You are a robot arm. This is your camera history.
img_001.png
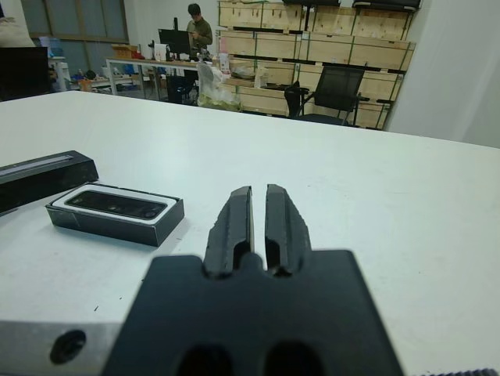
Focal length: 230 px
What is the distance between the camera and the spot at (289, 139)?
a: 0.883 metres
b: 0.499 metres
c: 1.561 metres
b
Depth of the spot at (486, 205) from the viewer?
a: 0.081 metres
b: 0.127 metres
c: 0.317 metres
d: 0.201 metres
c
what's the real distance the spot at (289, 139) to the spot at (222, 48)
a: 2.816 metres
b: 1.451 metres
a
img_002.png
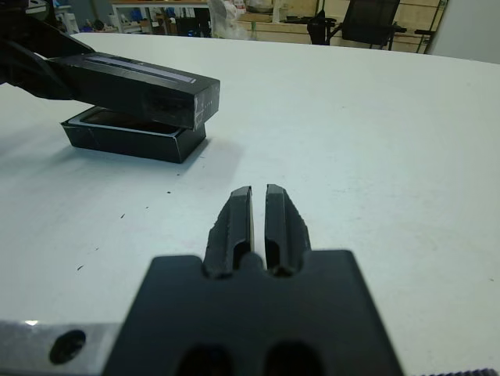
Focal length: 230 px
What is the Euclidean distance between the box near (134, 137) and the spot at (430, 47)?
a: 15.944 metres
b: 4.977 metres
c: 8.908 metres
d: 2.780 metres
d
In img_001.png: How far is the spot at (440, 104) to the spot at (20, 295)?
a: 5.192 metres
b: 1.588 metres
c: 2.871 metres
c
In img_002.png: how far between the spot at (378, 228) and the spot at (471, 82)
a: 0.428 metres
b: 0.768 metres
a
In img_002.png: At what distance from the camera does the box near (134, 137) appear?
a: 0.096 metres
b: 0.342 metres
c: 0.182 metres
c
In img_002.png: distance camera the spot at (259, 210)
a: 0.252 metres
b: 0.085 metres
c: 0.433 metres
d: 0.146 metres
d
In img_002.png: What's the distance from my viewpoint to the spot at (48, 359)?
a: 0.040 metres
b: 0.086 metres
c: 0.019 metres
b
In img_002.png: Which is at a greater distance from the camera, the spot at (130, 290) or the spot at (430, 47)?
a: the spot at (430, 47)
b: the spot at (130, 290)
a
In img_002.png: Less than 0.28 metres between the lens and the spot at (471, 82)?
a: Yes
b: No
b
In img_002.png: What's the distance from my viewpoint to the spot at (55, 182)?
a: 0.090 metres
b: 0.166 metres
b
